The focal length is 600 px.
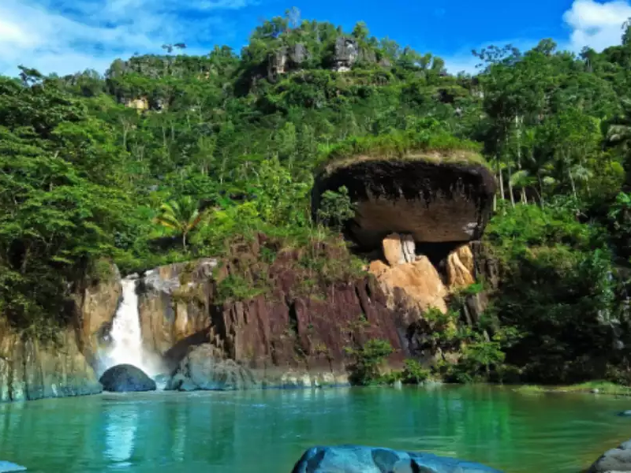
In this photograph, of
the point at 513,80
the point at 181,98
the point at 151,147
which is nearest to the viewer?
the point at 513,80

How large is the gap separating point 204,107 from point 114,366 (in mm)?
59038

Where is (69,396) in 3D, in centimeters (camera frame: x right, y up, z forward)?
(-732, -479, 1800)

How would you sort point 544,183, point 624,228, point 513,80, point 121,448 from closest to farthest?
point 121,448
point 624,228
point 513,80
point 544,183

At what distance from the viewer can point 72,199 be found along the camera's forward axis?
1784 cm

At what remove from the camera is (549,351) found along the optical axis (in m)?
20.7

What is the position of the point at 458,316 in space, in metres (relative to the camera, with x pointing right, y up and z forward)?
(5.72, -3.20, 23.96)

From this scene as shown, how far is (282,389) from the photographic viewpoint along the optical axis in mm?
20435

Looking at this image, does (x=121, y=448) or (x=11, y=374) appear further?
(x=11, y=374)

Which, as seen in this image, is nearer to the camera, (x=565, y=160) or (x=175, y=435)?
(x=175, y=435)

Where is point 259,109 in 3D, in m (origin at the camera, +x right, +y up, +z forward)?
(-6.91, 15.63, 73.83)

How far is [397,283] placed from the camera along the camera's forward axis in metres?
25.5

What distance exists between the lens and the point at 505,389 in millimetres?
18953

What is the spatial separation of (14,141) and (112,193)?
324cm

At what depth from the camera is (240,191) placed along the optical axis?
4328 centimetres

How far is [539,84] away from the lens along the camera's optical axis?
3296cm

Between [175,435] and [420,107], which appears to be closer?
[175,435]

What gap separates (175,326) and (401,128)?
951 inches

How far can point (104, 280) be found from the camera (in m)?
24.1

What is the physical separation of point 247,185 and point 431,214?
64.4 feet

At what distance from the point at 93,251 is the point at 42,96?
5.46 meters

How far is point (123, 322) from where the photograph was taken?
24678mm

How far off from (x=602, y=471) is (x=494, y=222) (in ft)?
73.5
